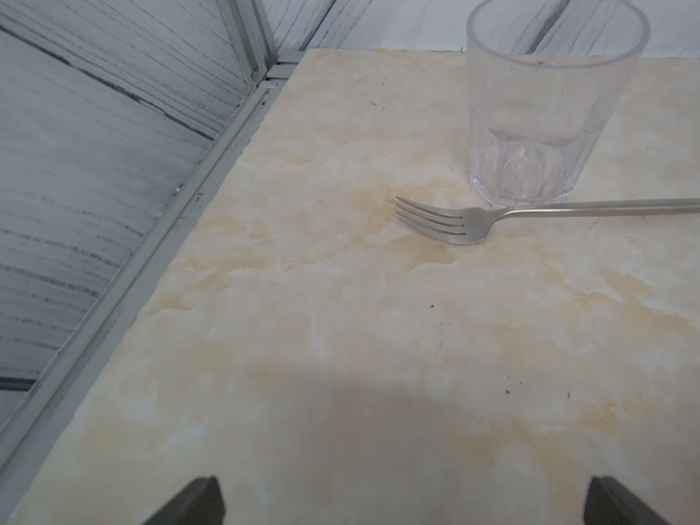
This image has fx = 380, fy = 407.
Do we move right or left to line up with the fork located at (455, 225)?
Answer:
Hmm, right.
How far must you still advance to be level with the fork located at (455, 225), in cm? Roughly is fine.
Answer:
15 centimeters or so.
